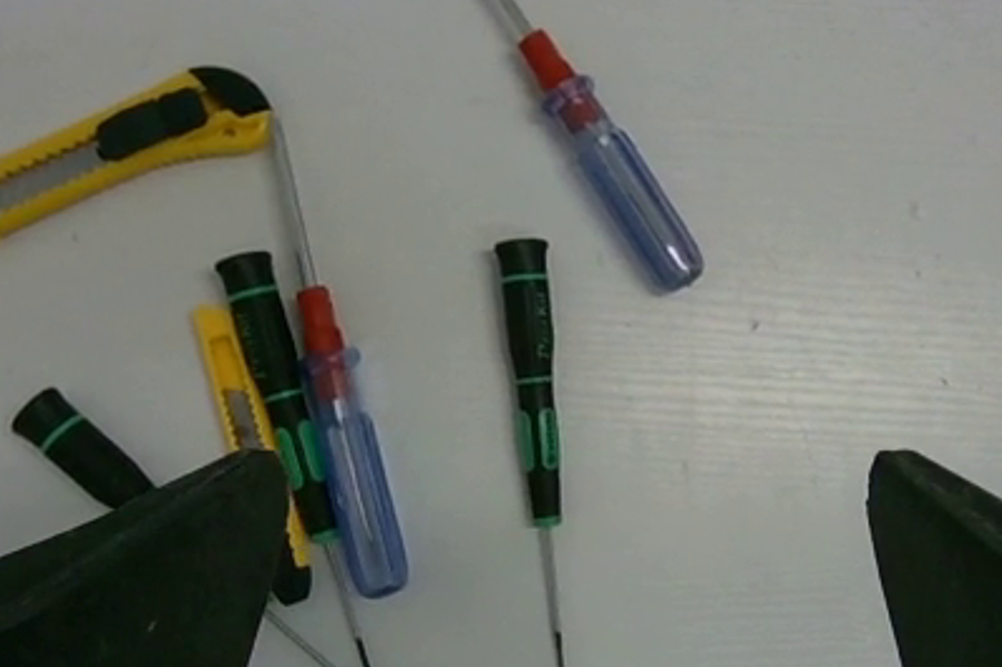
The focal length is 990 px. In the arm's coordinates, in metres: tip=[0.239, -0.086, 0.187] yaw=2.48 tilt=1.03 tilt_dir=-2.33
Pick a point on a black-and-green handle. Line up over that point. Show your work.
Black-and-green handle: at (245, 273)
Going straight down, the gripper lands at: (509, 486)
Gap right in the picture ≈ -0.086 m
Gap up in the picture ≈ 0.067 m
Picture right, in the arm's axes = (cos(yaw), sin(yaw)) = (cos(2.48), sin(2.48)) = (-0.789, 0.614)
Picture up, in the arm's axes = (-sin(yaw), cos(yaw)) = (-0.614, -0.789)
Move = gap right × picture right + gap up × picture up = -0.086 × (-0.789, 0.614) + 0.067 × (-0.614, -0.789) = (0.027, -0.106) m
New position = tip + move = (0.239, -0.086) + (0.027, -0.106) = (0.266, -0.192) m
Length of the move = √(0.027² + (-0.106)²) = 0.109 m
Lined up before the move (within 0.02 m)? 0.109 ≥ 0.02, so no
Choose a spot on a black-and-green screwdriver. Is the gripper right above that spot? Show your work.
Black-and-green screwdriver: at (524, 280)
Going straight down, the gripper lands at: (509, 486)
Gap right in the picture ≈ 0.003 m
Gap up in the picture ≈ 0.068 m
Picture right, in the arm's axes = (cos(yaw), sin(yaw)) = (cos(2.48), sin(2.48)) = (-0.789, 0.614)
Picture up, in the arm's axes = (-sin(yaw), cos(yaw)) = (-0.614, -0.789)
Move = gap right × picture right + gap up × picture up = 0.003 × (-0.789, 0.614) + 0.068 × (-0.614, -0.789) = (-0.044, -0.052) m
New position = tip + move = (0.239, -0.086) + (-0.044, -0.052) = (0.195, -0.138) m
Length of the move = √((-0.044)² + (-0.052)²) = 0.068 m
Lined up (within 0.02 m)? 0.068 ≥ 0.02, so no
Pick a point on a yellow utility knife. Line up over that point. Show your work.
Yellow utility knife: at (207, 112)
Going straight down, the gripper lands at: (509, 486)
Gap right in the picture ≈ -0.102 m
Gap up in the picture ≈ 0.121 m
Picture right, in the arm's axes = (cos(yaw), sin(yaw)) = (cos(2.48), sin(2.48)) = (-0.789, 0.614)
Picture up, in the arm's axes = (-sin(yaw), cos(yaw)) = (-0.614, -0.789)
Move = gap right × picture right + gap up × picture up = -0.102 × (-0.789, 0.614) + 0.121 × (-0.614, -0.789) = (0.006, -0.158) m
New position = tip + move = (0.239, -0.086) + (0.006, -0.158) = (0.245, -0.244) m
Length of the move = √(0.006² + (-0.158)²) = 0.158 m
Lined up before the move (within 0.02 m)? 0.158 ≥ 0.02, so no
